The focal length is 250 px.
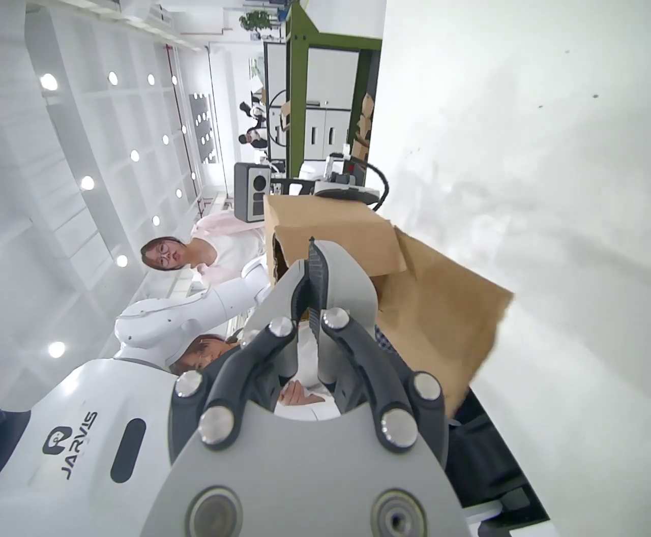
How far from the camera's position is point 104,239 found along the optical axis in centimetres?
413.0

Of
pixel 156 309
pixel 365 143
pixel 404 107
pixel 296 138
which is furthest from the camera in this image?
pixel 365 143

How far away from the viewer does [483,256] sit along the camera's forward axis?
0.290m

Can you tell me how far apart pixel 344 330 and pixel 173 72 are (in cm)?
820.3

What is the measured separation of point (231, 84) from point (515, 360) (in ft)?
24.329

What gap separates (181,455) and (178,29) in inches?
311.20

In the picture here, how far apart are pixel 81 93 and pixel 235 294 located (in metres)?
5.300

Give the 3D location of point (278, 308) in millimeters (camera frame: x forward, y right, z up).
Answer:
(95, -15, -19)

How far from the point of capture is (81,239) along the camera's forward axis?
3569 mm

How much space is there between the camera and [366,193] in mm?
207

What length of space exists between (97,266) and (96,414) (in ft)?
16.003

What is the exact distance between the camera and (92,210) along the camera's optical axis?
3.902 meters

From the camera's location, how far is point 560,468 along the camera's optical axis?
0.645 ft

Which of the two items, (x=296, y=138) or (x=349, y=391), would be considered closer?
(x=349, y=391)

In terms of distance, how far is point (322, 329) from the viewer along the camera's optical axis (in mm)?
86

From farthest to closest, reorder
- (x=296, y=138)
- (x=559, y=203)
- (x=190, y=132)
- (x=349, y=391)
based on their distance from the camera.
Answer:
1. (x=190, y=132)
2. (x=296, y=138)
3. (x=559, y=203)
4. (x=349, y=391)

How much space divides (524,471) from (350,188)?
1.187 ft

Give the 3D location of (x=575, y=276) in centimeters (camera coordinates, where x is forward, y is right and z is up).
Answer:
(18.7, 21.9, -1.5)

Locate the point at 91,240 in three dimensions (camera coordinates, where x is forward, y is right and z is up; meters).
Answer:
(3.745, -3.665, 0.300)

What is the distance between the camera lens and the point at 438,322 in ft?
0.482

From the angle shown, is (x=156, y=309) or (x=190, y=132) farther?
(x=190, y=132)

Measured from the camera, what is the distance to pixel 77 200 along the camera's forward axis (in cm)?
353.4

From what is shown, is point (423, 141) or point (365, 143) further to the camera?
point (365, 143)
